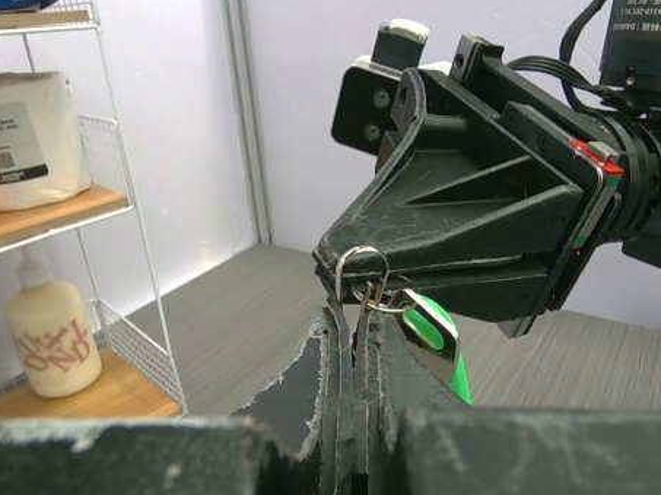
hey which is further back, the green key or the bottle the bottle
